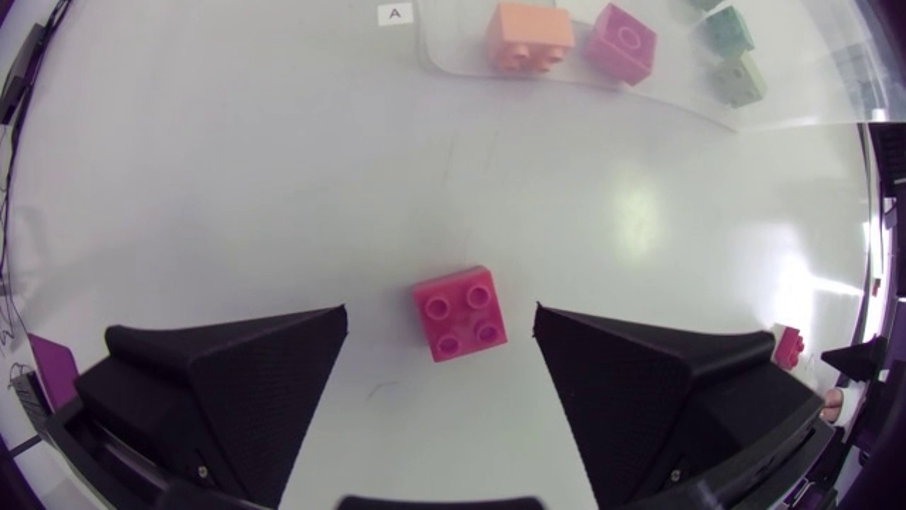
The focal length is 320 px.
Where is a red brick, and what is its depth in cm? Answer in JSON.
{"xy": [460, 312], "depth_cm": 12.5}
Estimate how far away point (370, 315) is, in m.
0.141
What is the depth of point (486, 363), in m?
0.143
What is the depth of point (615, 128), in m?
0.144
